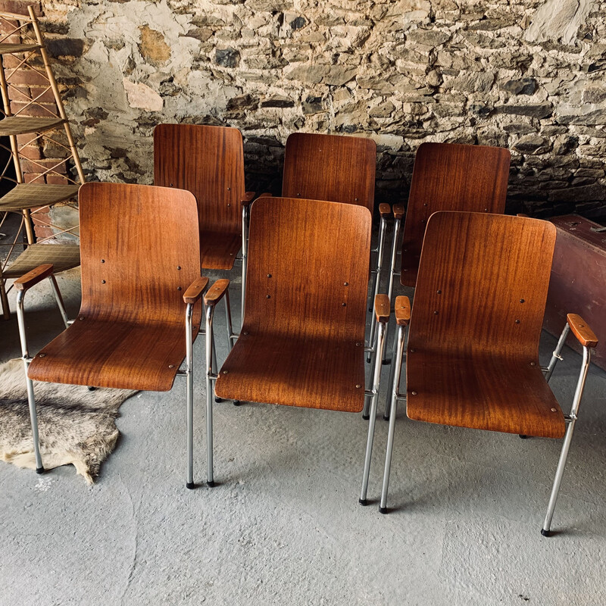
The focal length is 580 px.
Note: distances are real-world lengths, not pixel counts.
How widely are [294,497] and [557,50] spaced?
8.53 ft

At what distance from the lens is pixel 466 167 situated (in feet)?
9.32

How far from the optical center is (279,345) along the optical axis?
2.11m

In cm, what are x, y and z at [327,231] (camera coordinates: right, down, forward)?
(9, -26, 209)

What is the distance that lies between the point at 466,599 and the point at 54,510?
133cm

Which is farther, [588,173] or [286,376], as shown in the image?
[588,173]

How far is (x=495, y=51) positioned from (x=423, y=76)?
1.26 ft

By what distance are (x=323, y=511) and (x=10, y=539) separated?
0.99m

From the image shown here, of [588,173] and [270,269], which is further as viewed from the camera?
[588,173]

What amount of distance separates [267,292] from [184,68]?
1636 mm

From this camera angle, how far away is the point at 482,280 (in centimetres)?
206

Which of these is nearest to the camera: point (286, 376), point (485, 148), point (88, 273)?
point (286, 376)

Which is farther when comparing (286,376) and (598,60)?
(598,60)

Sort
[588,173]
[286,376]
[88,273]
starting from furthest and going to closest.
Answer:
[588,173] > [88,273] > [286,376]

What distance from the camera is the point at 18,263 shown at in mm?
2945

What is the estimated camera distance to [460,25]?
9.75ft

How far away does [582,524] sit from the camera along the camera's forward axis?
1958 millimetres

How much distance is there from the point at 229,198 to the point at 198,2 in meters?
1.01

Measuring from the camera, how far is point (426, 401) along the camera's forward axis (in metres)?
1.81

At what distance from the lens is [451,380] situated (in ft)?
6.33

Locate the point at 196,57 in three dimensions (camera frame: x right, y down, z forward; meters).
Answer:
(-0.57, -1.31, 3.10)

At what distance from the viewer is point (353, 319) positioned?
2152mm

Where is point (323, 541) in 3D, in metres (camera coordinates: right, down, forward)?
(0.06, 0.76, 1.85)
